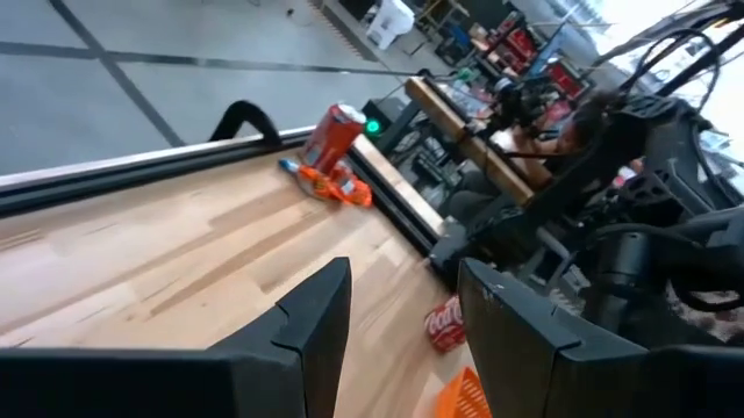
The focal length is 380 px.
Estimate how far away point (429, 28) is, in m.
5.631
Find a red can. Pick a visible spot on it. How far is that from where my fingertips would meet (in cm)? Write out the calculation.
Where the fingertips would meet: at (409, 278), depth ~ 11.0 cm
Red can: at (340, 128), depth ~ 60.8 cm
Forward = object depth - fingertip depth = 60.8 - 11.0 = 49.8 cm
Right of the fingertips ~ -6.5 cm
Down from the fingertips ~ -15.4 cm
Distance = sqrt(forward**2 + right**2 + down**2) = sqrt(49.8**2 + (-6.5)**2 + (-15.4)**2) = 52.5 cm
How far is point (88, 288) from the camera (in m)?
0.323
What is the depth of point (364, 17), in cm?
526.6
